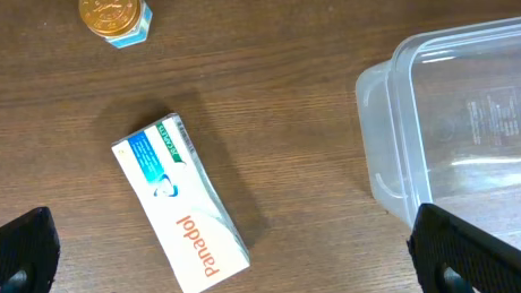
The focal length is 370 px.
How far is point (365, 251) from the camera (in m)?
0.289
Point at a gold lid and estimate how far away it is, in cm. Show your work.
Position in the image: (109, 2)
Edge pixels: (79, 7), (139, 7)
Span in pixels = 139 − 79 = 60 px
Real span ≈ 3.9 cm
Distance from the camera = focal length × real span / span in pixels = 370 × 3.9 / 60 = 24.1 cm
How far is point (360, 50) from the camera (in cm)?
29.7
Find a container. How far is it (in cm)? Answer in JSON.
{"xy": [479, 101], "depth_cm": 29.8}
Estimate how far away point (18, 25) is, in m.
0.290
